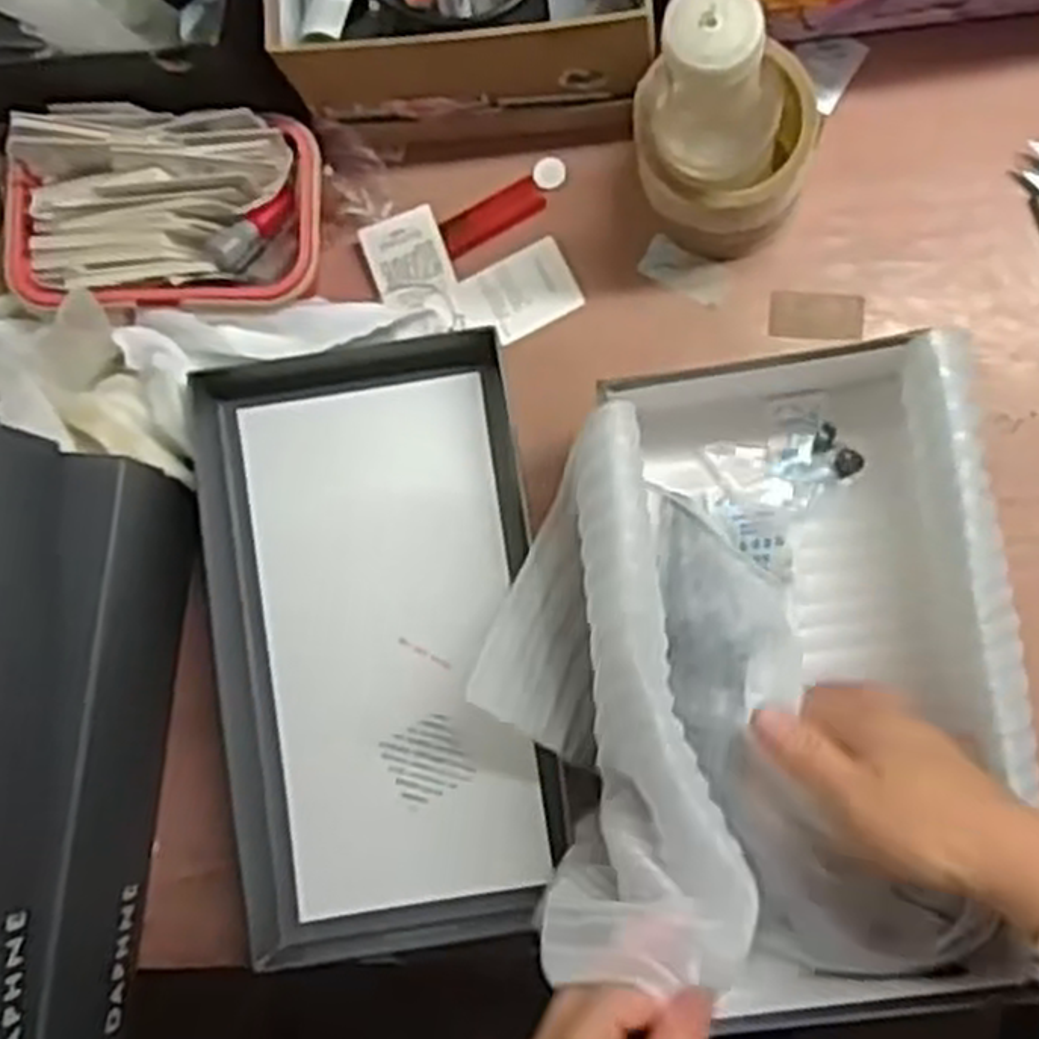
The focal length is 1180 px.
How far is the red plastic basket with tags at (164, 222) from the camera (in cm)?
61.9
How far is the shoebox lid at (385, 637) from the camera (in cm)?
61.1
